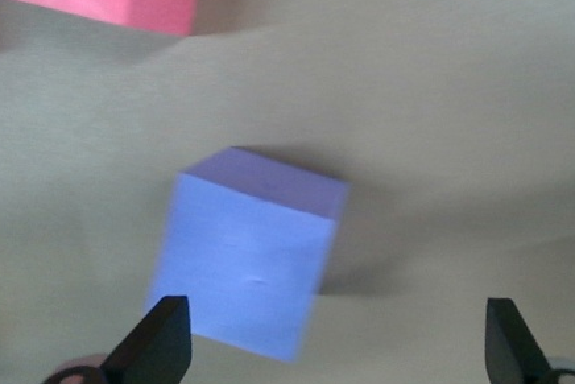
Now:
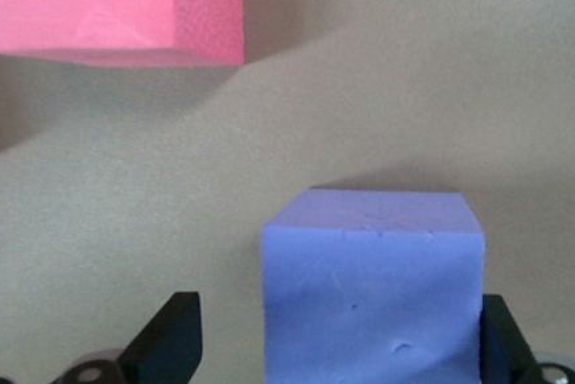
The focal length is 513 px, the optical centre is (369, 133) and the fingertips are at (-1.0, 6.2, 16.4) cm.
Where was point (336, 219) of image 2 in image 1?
[236, 180]
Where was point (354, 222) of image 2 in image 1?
[248, 186]
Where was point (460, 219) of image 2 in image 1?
[326, 205]
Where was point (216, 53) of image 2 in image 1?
[163, 28]
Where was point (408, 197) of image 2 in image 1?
[300, 174]
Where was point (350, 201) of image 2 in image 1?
[254, 166]
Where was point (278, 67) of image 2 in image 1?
[216, 45]
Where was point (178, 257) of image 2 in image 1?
[106, 175]
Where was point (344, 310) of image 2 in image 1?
[222, 246]
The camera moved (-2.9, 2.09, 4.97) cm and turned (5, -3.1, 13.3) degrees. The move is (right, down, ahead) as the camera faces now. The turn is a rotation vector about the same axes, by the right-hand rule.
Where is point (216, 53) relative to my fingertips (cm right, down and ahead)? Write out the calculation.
Same point in image 1: (163, 28)
Lens distortion: small
With the camera's turn undone = (163, 28) rotated by (-5, 3.1, -13.3) degrees = (183, 120)
Parallax in y = 120 - 53 = 67 px
Pixels from centre = 120 - 133 = -13 px
Depth = (focal length * move down - pixels from centre * move ahead) / parallax = (513 * 2.09 - (-13) * 4.97) / 67 = (1072.17 - (-64.61)) / 67 = 1136.78 / 67 = 17.0 cm
Right of the camera = (x - centre x) * depth / focal length = (216 - 369) * 17.0 / 513 = -5.1 cm
Down from the camera = (y - centre y) * depth / focal length = (53 - 133) * 17.0 / 513 = -2.7 cm
Offset = (right, down, depth) - fingertips = (-5.1, -2.7, 17.0) - (-1.0, 6.2, 16.4) = (-4.1, -8.9, 0.6) cm
Between the fingers? no
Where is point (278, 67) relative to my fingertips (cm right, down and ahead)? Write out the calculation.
Same point in image 1: (216, 45)
Lens distortion: small
With the camera's turn undone = (216, 45) rotated by (-5, 3.1, -13.3) degrees = (236, 124)
Parallax in y = 124 - 67 = 57 px
Pixels from centre = 124 - 133 = -9 px
Depth = (focal length * move down - pixels from centre * move ahead) / parallax = (513 * 2.09 - (-9) * 4.97) / 57 = (1072.17 - (-44.73)) / 57 = 1116.9 / 57 = 19.6 cm
Right of the camera = (x - centre x) * depth / focal length = (278 - 369) * 19.6 / 513 = -3.5 cm
Down from the camera = (y - centre y) * depth / focal length = (67 - 133) * 19.6 / 513 = -2.5 cm
Offset = (right, down, depth) - fingertips = (-3.5, -2.5, 19.6) - (-1.0, 6.2, 16.4) = (-2.5, -8.7, 3.2) cm
Between the fingers? no
